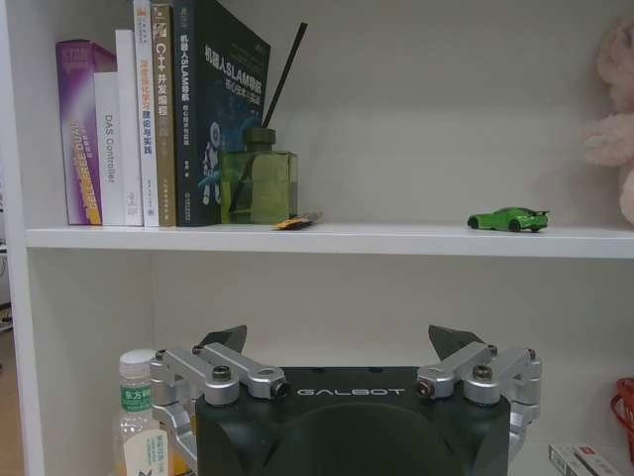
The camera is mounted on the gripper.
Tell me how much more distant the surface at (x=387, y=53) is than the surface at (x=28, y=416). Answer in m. The surface at (x=387, y=53) sits 0.148 meters further back.
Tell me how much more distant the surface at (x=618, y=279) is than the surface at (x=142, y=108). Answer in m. The surface at (x=618, y=279) sits 0.153 meters further back.
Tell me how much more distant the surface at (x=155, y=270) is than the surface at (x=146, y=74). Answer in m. The surface at (x=155, y=270) sits 0.222 meters further back.
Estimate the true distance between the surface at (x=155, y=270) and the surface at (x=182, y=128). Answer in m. Roughly 0.301 meters in a straight line.
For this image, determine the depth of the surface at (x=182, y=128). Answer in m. The depth is 0.414 meters.
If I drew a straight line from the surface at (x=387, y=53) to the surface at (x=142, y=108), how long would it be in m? 0.349 meters
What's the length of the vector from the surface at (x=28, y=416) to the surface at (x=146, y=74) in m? 0.385 meters or so.
